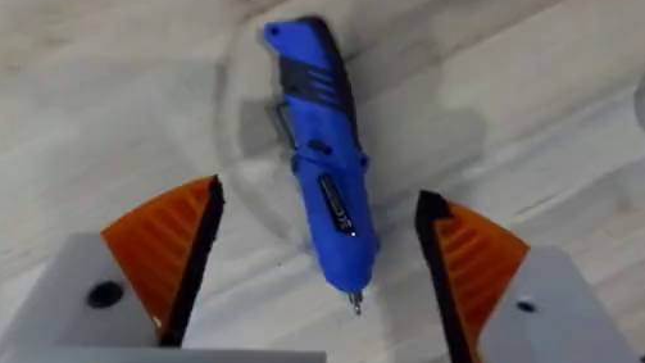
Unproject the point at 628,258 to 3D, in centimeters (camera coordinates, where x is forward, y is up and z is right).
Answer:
(39.2, -6.3, 25.1)

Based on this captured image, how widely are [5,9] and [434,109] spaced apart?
0.320 meters

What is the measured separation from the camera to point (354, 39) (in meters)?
0.345

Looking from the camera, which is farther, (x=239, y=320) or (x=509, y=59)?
(x=239, y=320)

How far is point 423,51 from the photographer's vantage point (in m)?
0.349

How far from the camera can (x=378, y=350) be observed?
39.9 cm

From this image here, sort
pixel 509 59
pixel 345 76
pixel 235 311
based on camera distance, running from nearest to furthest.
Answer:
pixel 345 76
pixel 509 59
pixel 235 311

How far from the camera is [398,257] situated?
382mm

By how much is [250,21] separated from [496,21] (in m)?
0.181

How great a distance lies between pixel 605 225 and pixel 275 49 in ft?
0.976

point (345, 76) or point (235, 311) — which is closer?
point (345, 76)

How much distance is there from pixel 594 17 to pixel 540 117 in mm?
81

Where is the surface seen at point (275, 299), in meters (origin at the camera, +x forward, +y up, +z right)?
(0.384, -0.096, -0.039)

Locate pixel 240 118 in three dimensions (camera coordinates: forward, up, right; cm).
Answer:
(35.2, 4.7, -6.2)

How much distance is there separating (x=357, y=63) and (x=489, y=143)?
0.119m

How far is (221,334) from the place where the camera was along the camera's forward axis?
0.388 meters

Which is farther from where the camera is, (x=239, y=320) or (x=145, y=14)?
(x=239, y=320)

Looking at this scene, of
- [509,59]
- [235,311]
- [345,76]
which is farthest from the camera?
[235,311]

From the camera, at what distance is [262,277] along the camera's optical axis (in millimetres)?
379

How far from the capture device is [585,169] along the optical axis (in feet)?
1.227

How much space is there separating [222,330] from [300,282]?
7.7 centimetres

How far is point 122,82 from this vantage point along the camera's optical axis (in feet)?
1.122

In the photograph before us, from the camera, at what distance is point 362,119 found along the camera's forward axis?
35.7cm
